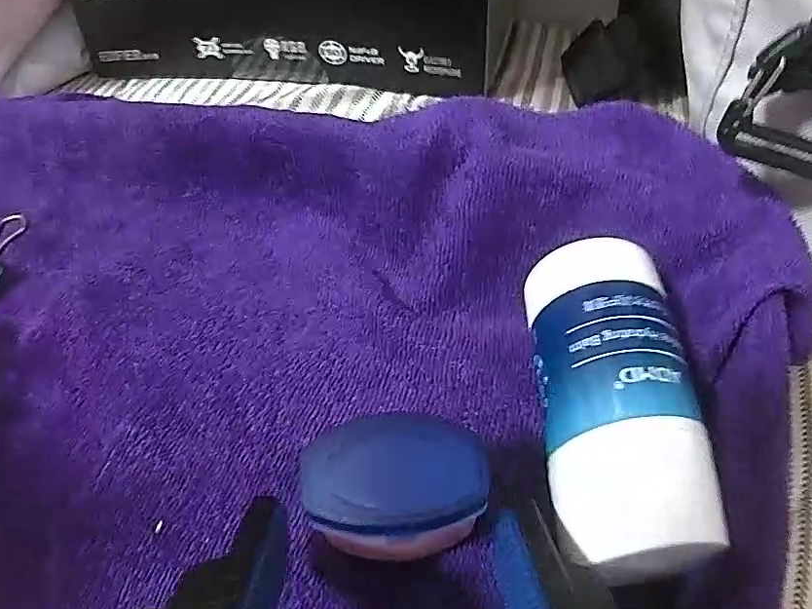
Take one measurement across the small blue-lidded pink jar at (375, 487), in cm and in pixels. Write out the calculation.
Physical span ~ 3.6 cm
Edge pixels: (298, 487), (490, 487)
Span in the image = 490 - 298 = 192 px
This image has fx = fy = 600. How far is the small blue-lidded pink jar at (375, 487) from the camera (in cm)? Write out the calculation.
Depth = focal length * physical span / span in the image = 600 * 3.6 / 192 = 11.2 cm
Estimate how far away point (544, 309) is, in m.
0.134
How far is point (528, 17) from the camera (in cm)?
27.3
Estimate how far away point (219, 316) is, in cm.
17.2
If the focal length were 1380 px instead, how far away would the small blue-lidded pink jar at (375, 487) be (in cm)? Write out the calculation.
Depth = focal length * physical span / span in the image = 1380 * 3.6 / 192 = 25.9 cm
